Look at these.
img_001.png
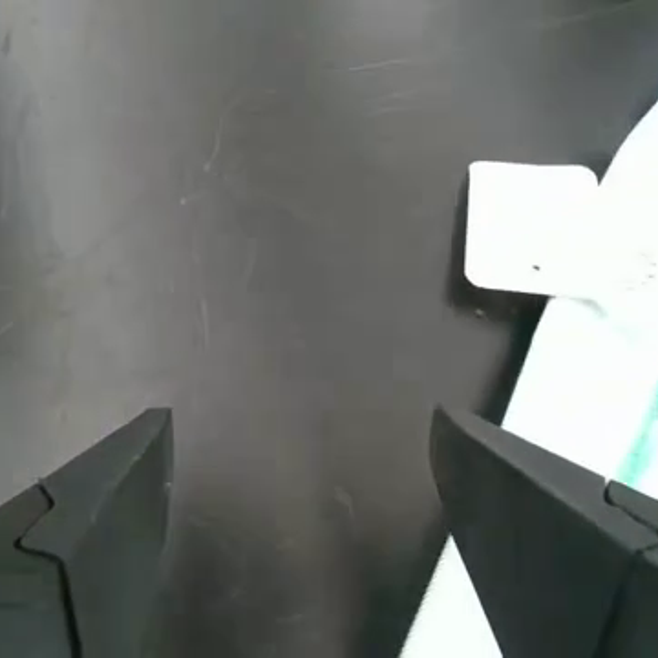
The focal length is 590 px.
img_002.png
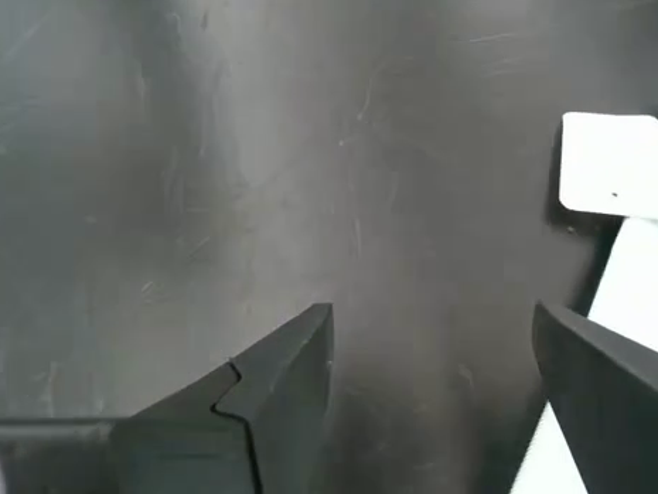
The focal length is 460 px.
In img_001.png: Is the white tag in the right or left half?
right
